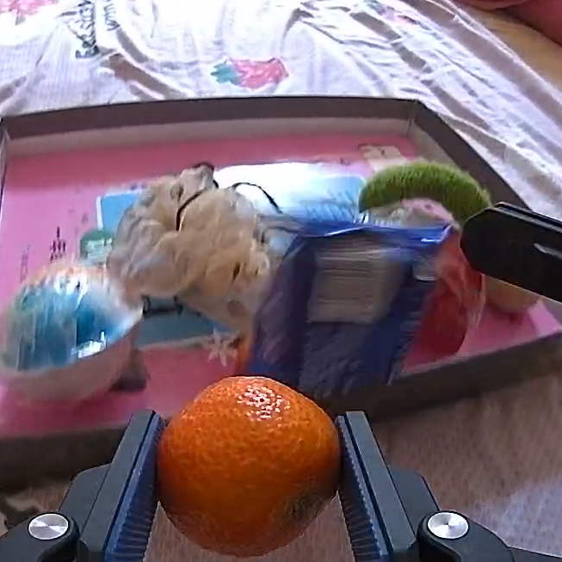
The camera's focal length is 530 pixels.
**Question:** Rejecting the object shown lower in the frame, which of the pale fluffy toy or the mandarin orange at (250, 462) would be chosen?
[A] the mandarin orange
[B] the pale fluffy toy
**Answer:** B

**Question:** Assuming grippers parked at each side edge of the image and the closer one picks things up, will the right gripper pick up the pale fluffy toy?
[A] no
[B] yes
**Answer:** A

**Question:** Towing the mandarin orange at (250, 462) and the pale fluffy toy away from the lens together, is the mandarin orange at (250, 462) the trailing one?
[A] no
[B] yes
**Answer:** B

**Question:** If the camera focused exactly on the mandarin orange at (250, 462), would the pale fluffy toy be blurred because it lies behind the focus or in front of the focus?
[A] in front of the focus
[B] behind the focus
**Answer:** B

